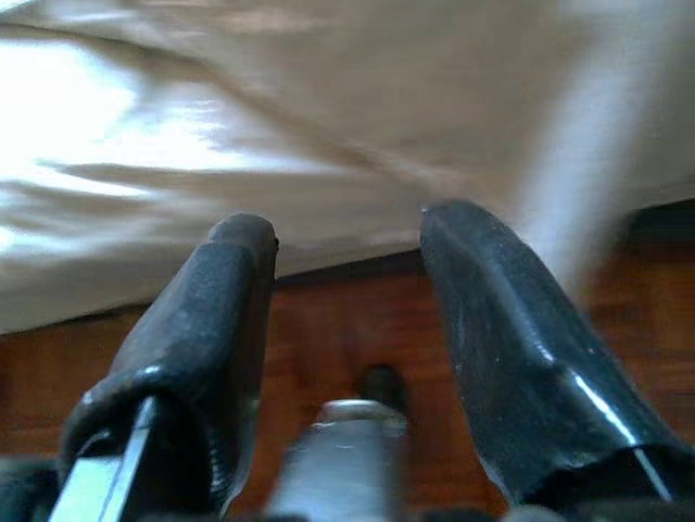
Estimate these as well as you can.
(1) Is the separation between the spot at pixel (206, 179) and the camera under 40 centimetres?
Solution: yep
(2) Which of the spot at pixel (189, 26) and the spot at pixel (495, 309) is at the greater distance from the camera?
Solution: Probably the spot at pixel (189, 26).
(3) What is the distance between the camera and the spot at pixel (387, 121) (cm)?
Solution: Roughly 20.9 centimetres from the viewpoint.
(4) Compute the depth difference, the spot at pixel (290, 190) minus the spot at pixel (513, 431). I need it in cm.
Solution: About 20.9 centimetres further away.
(5) Say the depth of the spot at pixel (171, 175). I need it in cm.
Solution: Around 26.7 centimetres.
